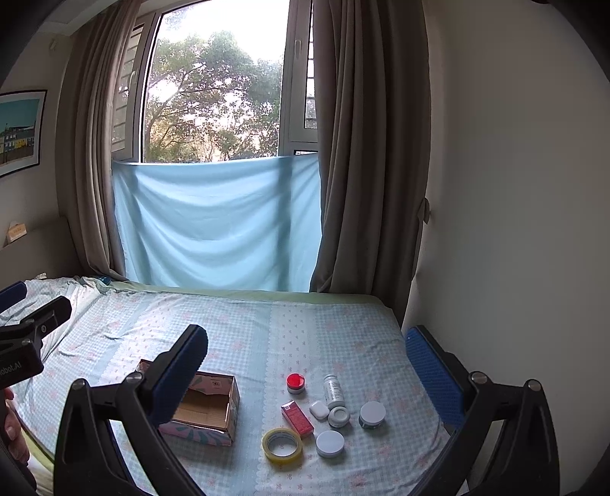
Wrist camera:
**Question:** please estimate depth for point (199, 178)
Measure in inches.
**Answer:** 42.6 inches

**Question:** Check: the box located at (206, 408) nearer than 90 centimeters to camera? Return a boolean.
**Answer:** True

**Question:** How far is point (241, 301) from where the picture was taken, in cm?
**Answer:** 101.1 centimeters

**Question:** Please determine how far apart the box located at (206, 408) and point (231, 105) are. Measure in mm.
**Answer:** 1309 millimeters

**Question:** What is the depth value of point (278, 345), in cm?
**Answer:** 79.4 centimeters

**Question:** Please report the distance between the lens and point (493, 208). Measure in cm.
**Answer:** 53.5 centimeters

